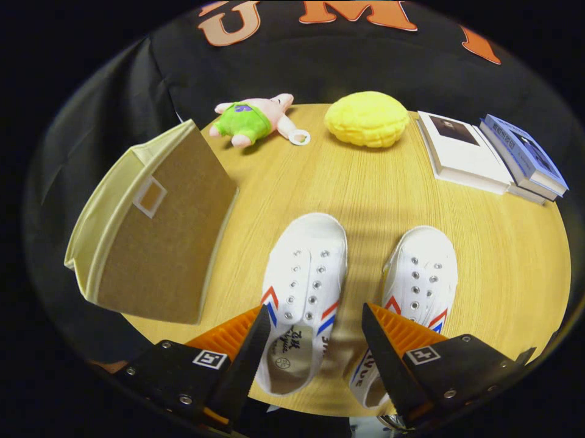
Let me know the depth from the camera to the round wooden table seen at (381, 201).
I'd say 25.8 centimetres.
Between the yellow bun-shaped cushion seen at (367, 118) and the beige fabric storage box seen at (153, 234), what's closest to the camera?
The beige fabric storage box.
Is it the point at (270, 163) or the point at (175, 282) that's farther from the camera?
The more distant is the point at (270, 163).
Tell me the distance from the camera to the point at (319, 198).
About 29.5 centimetres from the camera.
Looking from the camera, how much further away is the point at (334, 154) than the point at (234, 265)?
Just about 5.7 centimetres.
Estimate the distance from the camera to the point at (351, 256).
That's 23.4 centimetres.
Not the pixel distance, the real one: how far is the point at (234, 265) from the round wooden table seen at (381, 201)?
Roughly 23.5 centimetres.
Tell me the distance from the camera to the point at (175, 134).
I'd say 21.0 centimetres.
